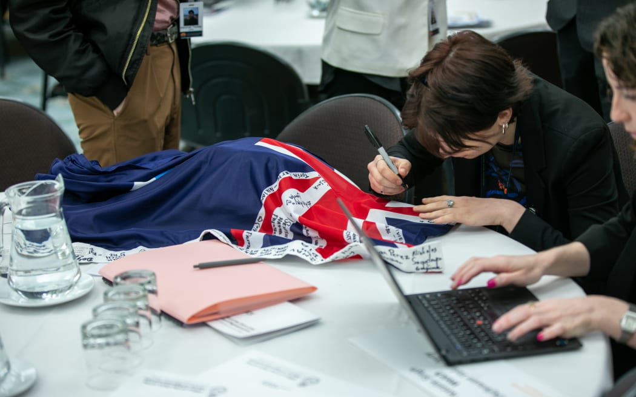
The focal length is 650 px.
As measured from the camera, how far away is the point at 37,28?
208 centimetres

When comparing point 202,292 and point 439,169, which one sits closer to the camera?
point 202,292

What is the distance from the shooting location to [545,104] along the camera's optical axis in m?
1.61

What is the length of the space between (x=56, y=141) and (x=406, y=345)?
1.53m

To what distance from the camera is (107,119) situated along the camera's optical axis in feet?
7.41

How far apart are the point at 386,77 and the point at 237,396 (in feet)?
6.12

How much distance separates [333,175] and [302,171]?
10cm

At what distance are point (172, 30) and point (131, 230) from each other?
1084mm

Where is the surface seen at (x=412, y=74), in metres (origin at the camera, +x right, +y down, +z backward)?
(0.23, -0.30, -1.58)

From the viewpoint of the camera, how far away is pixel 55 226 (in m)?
1.19

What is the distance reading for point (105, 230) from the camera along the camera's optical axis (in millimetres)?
1572

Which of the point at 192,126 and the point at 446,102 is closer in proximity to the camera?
the point at 446,102

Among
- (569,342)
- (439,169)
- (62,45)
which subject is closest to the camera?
(569,342)

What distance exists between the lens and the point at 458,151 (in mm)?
1518

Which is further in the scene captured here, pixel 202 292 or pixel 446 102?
pixel 446 102

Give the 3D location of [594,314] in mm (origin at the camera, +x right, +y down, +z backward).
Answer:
(448, 189, -1050)

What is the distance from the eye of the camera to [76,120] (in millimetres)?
2301

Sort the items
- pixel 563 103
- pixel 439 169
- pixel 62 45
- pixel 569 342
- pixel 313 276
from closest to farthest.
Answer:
pixel 569 342, pixel 313 276, pixel 563 103, pixel 62 45, pixel 439 169

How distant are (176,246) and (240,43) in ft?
5.85

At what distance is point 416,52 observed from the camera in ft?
8.46

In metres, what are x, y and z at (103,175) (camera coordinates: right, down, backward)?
(-0.58, -0.06, -1.74)

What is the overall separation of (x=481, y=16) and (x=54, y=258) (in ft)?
10.1

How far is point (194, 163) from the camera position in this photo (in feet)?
5.52
